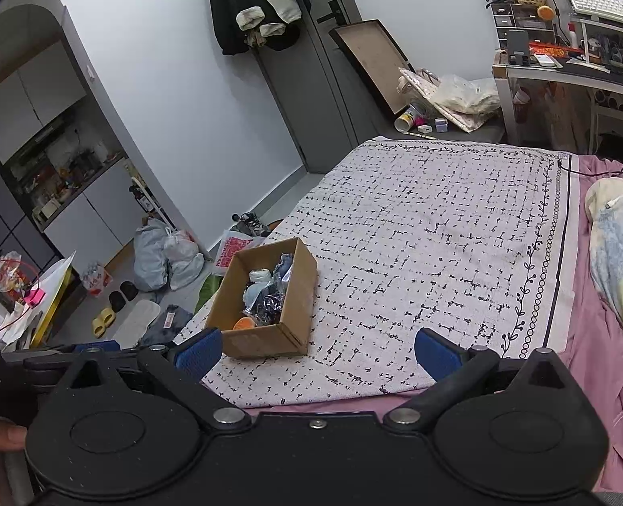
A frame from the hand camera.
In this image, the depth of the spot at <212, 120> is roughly 1.476 meters.
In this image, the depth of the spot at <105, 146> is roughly 2.094 meters.
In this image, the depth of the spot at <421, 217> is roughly 0.584 meters.
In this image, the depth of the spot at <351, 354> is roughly 0.432 meters.
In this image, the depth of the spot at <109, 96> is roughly 1.029 meters.
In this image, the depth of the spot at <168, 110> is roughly 1.279 meters.
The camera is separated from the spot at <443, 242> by 0.516 meters.
